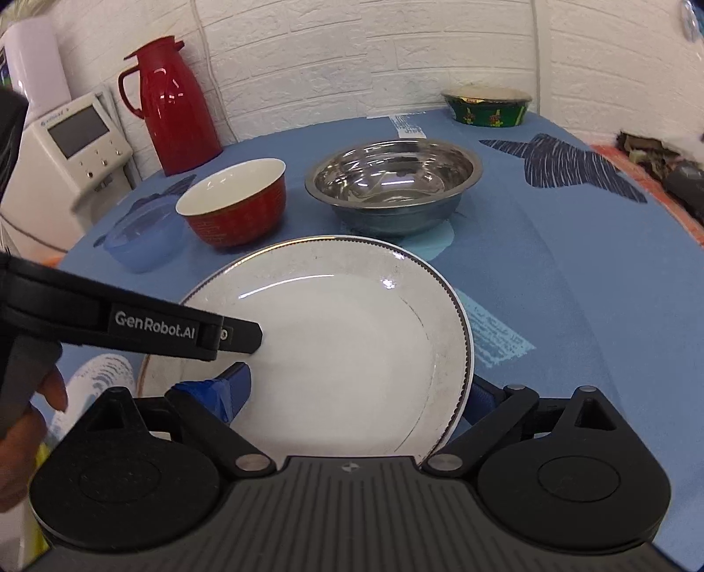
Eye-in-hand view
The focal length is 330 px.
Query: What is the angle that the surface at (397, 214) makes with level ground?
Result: 65°
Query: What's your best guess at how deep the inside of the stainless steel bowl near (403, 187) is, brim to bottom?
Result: 3.3 cm
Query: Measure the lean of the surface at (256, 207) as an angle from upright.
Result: 14°
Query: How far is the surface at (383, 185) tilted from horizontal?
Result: 42°
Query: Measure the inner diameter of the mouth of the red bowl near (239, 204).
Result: 9.8 cm
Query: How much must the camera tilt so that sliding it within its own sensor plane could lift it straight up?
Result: 41°
